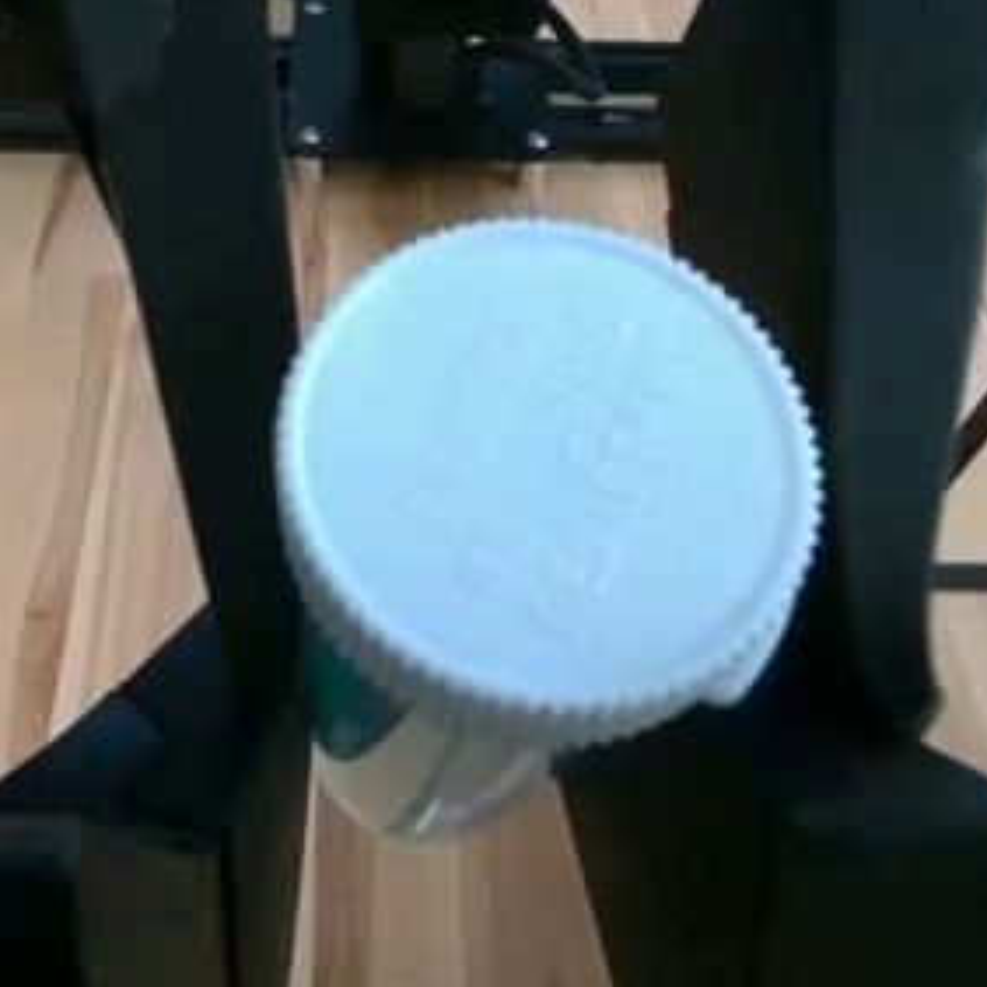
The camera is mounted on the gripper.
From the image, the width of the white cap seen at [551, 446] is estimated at 0.029 metres.
